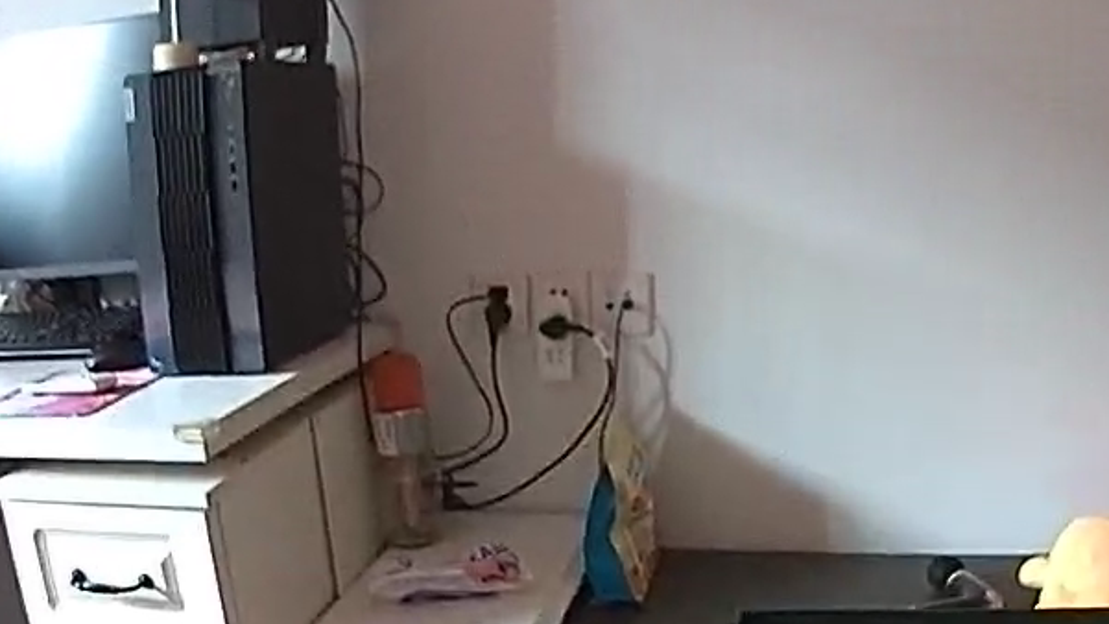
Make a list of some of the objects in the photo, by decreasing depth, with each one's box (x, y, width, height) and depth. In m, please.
1. clear glass bottle: [365, 351, 76, 197], 1.434 m
2. black computer tower: [129, 54, 225, 319], 1.160 m

